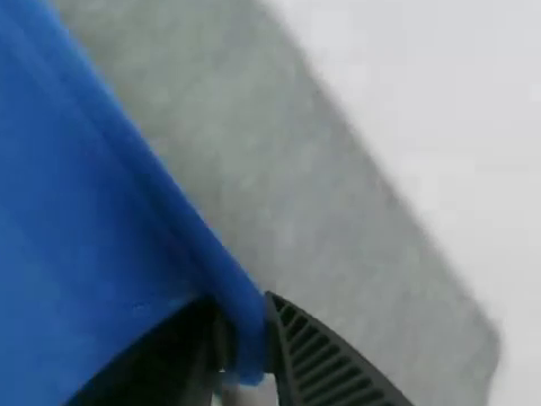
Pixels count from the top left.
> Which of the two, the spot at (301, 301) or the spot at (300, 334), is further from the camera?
the spot at (301, 301)
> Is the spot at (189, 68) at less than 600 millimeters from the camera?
yep
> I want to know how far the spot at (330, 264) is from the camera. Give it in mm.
386 millimeters
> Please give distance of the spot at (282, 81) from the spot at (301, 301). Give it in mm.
160 millimeters
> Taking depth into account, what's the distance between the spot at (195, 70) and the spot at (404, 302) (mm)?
266 millimeters
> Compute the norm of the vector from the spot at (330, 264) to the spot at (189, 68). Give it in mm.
175 millimeters
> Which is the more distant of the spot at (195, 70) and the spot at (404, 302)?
the spot at (404, 302)
